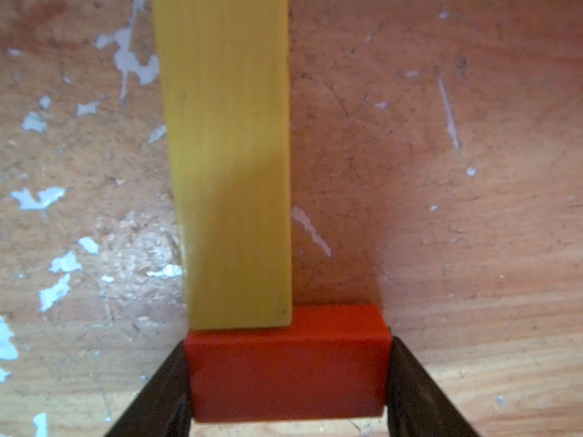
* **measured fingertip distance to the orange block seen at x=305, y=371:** 11mm.
